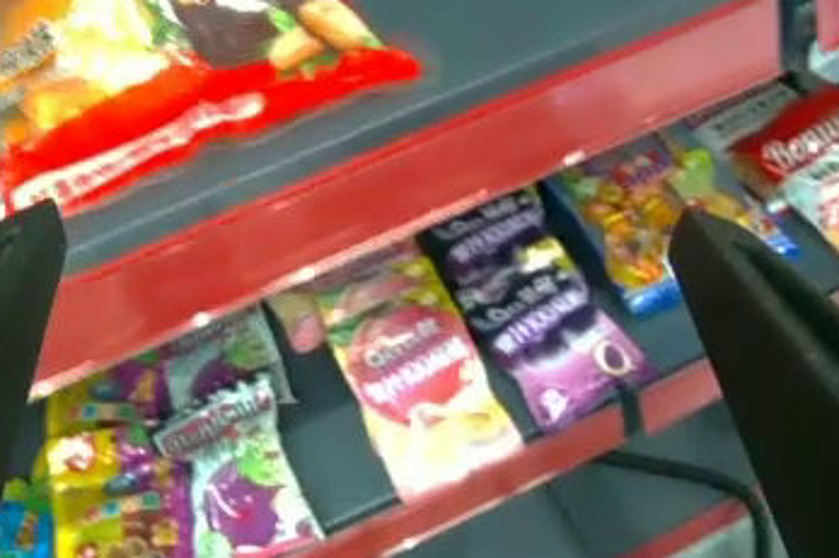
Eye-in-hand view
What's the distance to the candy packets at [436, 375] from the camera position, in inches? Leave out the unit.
26.7

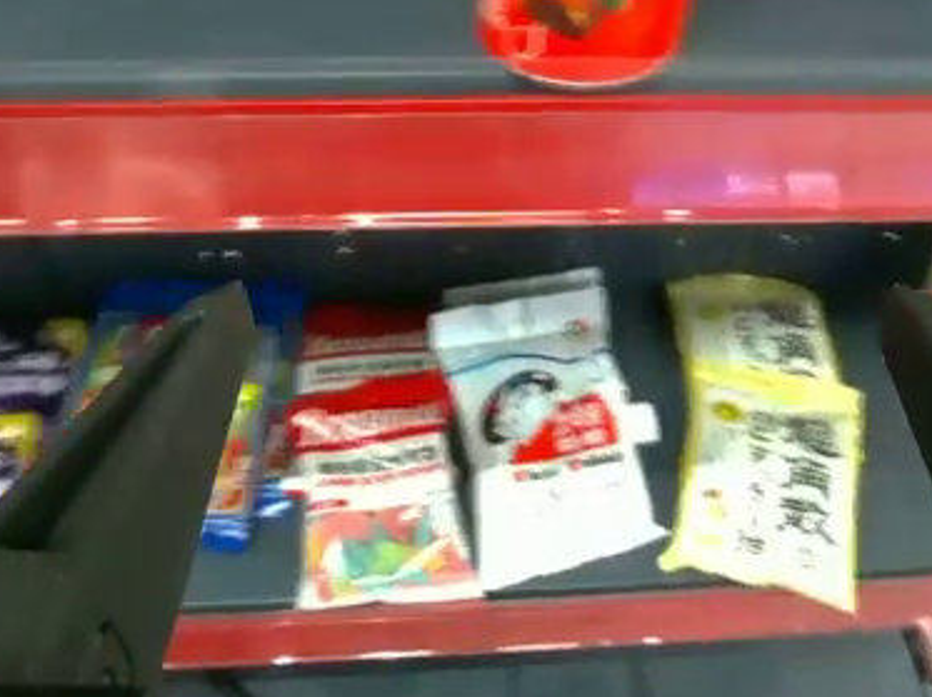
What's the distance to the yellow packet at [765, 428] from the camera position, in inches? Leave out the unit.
25.5

